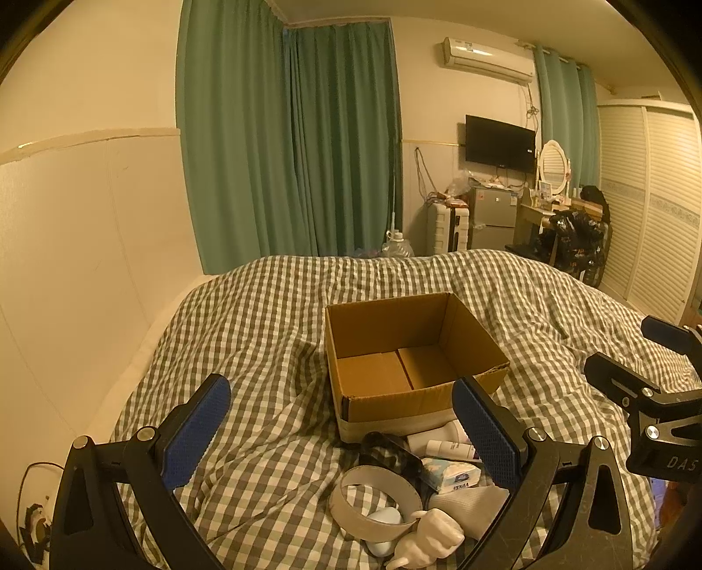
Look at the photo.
Q: Quick one: depth of the point at [528, 140]?
A: ~1.646 m
Q: Tell me the distance from the viewpoint to the checked bedcover @ [263, 333].
A: ~0.463 m
Q: Based on this photo, what's the distance between the coiled pale strap @ [373, 500] and the checked bedcover @ [263, 333]?
A: ~0.332 m
Q: Checking: how far is the coiled pale strap @ [373, 500] from my camera right now?
A: ~0.211 m
Q: What is the depth separation between the point at [288, 388] and the point at [252, 168], the farther of the two?
A: ~1.009 m
Q: Estimate the distance from the camera to the point at [530, 343].
A: ~0.360 m
Q: Can you tell how far the point at [201, 250] is from the camera?
A: ~0.938 m
Q: quick check: the point at [192, 512] or the point at [249, 245] closer to cam?
A: the point at [192, 512]
